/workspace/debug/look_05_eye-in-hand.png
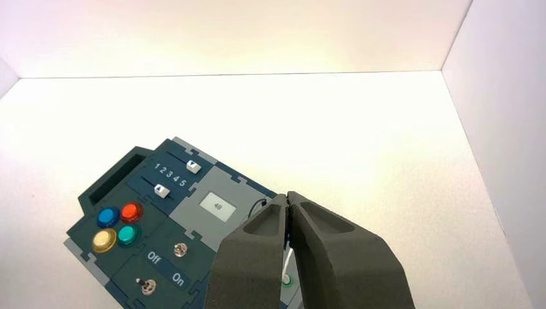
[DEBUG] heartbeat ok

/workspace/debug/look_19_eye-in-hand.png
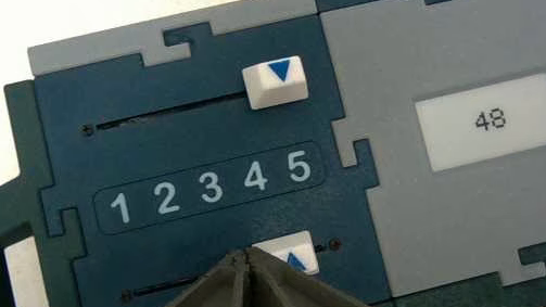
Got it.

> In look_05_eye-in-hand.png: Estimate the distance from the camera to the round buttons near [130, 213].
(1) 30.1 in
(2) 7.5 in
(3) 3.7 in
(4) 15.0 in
(4) 15.0 in
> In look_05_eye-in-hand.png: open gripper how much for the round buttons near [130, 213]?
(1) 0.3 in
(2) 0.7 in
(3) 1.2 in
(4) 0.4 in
(3) 1.2 in
